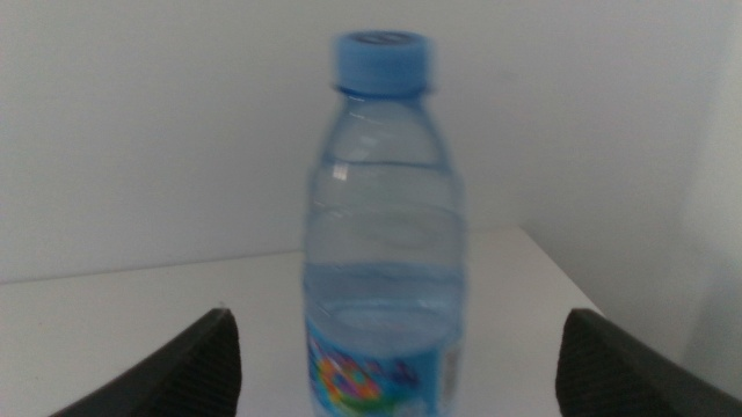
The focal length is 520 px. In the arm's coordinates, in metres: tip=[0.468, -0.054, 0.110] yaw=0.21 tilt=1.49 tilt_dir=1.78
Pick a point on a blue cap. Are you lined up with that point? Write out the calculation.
Blue cap: pixel (383, 56)
Spot straight below the gripper: below the picture
Offset right in the picture: about -0.001 m
Offset up in the picture: about 0.087 m
Picture right, in the arm's axes = (cos(yaw), sin(yaw)) = (cos(0.21), sin(0.21)) = (0.978, 0.208)
Picture up, in the arm's axes = (-sin(yaw), cos(yaw)) = (-0.208, 0.978)
Move = offset right * picture right + offset up * picture up = -0.001 * (0.978, 0.208) + 0.087 * (-0.208, 0.978) = (-0.019, 0.085) m
Target = tip + move = (0.468, -0.054) + (-0.019, 0.085) = (0.449, 0.031) m
Length of the move = sqrt((-0.019)^2 + 0.085^2) = 0.087 m
Lined up (within 0.02 m)? 0.087 >= 0.02, so no
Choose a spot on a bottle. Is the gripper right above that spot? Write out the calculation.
Bottle: pixel (385, 283)
Spot straight below the gripper: below the picture
Offset right in the picture: about 0.000 m
Offset up in the picture: about 0.077 m
Picture right, in the arm's axes = (cos(yaw), sin(yaw)) = (cos(0.21), sin(0.21)) = (0.978, 0.208)
Picture up, in the arm's axes = (-sin(yaw), cos(yaw)) = (-0.208, 0.978)
Move = offset right * picture right + offset up * picture up = 0.000 * (0.978, 0.208) + 0.077 * (-0.208, 0.978) = (-0.016, 0.075) m
Target = tip + move = (0.468, -0.054) + (-0.016, 0.075) = (0.452, 0.021) m
Length of the move = sqrt((-0.016)^2 + 0.075^2) = 0.077 m
Lined up (within 0.02 m)? 0.077 >= 0.02, so no
